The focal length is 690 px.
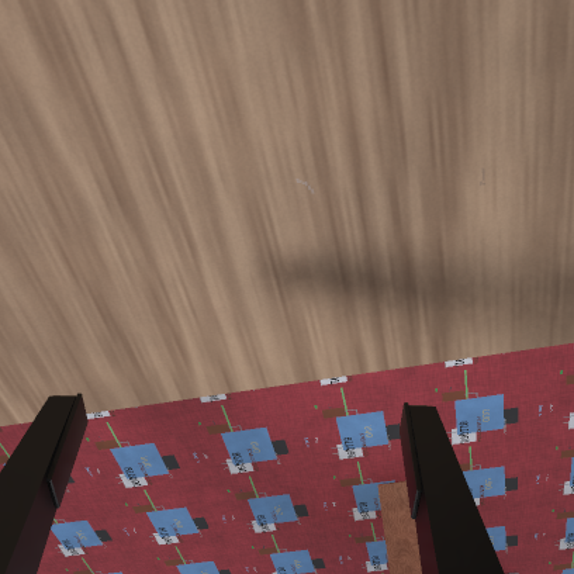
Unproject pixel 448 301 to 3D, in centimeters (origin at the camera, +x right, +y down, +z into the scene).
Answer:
(4.7, 0.4, 20.1)

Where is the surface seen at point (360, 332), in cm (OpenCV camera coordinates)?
(2.2, 1.4, 20.9)

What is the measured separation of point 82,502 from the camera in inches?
54.33

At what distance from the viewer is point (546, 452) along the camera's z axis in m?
1.297

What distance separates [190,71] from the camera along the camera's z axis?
0.154 metres

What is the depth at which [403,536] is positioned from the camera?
1.260 metres

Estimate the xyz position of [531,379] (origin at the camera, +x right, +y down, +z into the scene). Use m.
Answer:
(0.412, 0.155, 1.167)

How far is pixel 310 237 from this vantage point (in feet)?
0.607

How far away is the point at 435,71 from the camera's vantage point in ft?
0.509

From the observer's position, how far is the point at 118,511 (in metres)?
1.401

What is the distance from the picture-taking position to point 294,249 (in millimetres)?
188

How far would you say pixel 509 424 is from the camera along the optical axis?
4.077 ft
